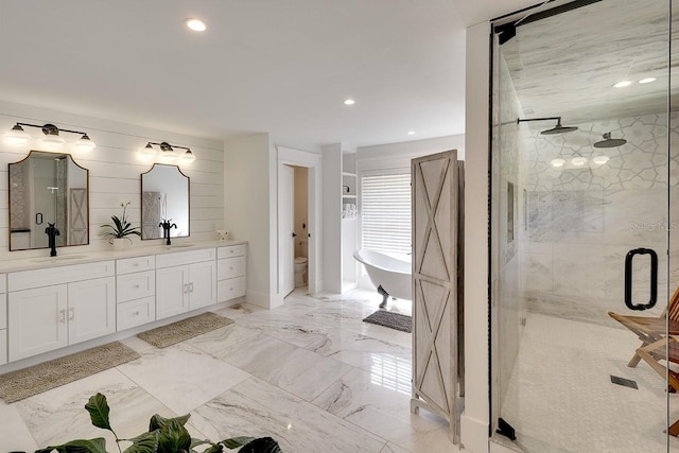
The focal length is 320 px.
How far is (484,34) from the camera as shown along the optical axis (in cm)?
182

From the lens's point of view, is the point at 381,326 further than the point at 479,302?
Yes

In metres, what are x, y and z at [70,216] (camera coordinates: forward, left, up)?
(3.50, 2.94, 0.10)

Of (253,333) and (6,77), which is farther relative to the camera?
(253,333)

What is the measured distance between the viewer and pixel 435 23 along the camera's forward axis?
1.85 meters

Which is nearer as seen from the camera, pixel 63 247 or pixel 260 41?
pixel 260 41

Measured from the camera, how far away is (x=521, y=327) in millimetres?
2164

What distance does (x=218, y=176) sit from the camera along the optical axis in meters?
4.98

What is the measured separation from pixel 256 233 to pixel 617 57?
4.14 m

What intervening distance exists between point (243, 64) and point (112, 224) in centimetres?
280

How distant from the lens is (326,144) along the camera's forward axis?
5.33 metres

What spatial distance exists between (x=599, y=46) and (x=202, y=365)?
3.70m

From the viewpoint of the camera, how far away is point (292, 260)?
548 cm

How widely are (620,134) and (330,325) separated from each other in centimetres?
328

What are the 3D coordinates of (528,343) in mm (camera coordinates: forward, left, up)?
(2146, -1267, -781)

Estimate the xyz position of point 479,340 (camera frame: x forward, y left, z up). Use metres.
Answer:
(1.89, -0.82, -0.67)

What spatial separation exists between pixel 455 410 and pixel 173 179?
4275 millimetres

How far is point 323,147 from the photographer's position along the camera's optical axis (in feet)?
17.7

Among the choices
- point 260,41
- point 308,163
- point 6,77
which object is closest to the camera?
point 260,41

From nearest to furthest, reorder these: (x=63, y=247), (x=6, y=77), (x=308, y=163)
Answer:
(x=6, y=77), (x=63, y=247), (x=308, y=163)

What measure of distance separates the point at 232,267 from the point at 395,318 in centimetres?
240

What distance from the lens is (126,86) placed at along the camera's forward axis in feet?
8.98

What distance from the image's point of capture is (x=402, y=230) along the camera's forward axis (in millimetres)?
5281
